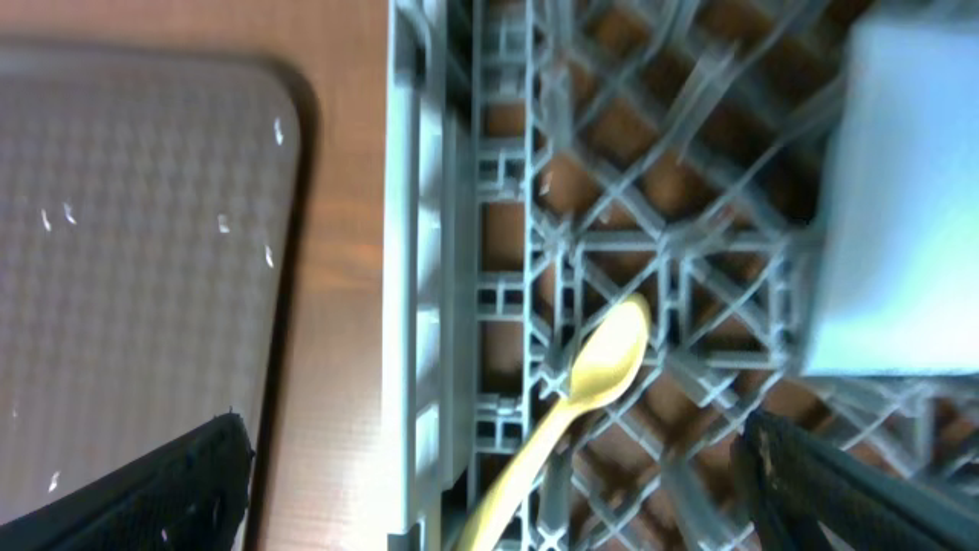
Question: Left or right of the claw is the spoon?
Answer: Right.

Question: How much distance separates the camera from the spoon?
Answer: Approx. 220 mm.

